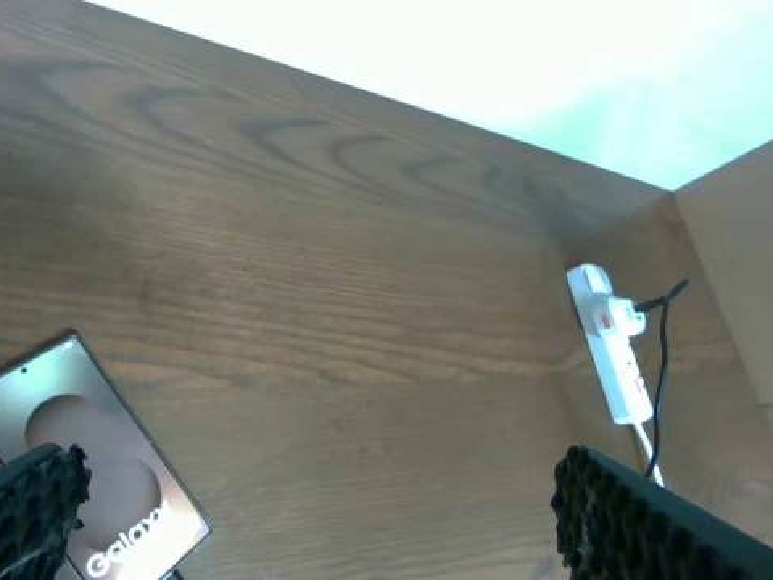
In this image, how far are the gripper's fingertips from the phone? Answer in centimeters. Leave out the unit.
29.0
